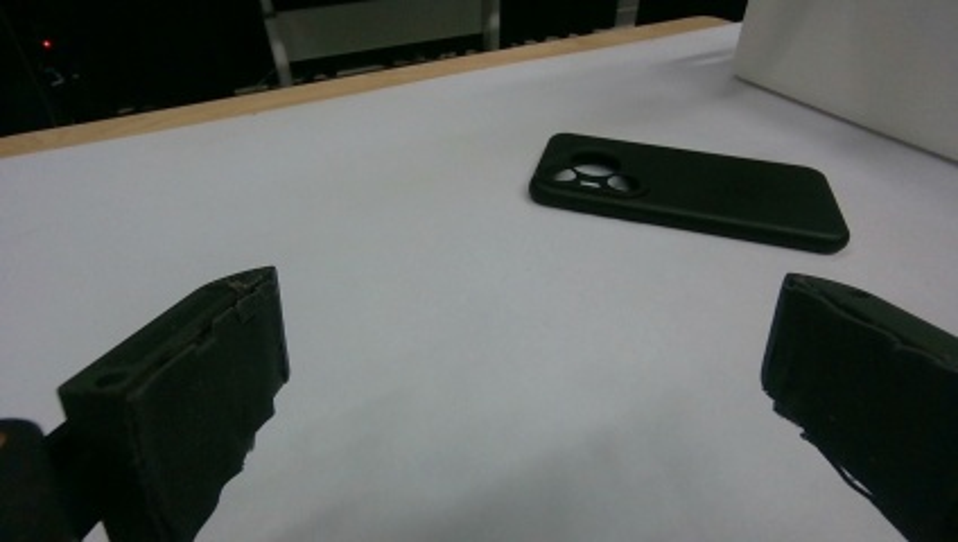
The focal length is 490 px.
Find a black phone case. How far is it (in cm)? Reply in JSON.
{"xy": [753, 199], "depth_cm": 26.4}
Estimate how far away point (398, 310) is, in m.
0.215
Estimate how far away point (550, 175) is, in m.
0.280
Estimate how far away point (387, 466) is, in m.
0.161
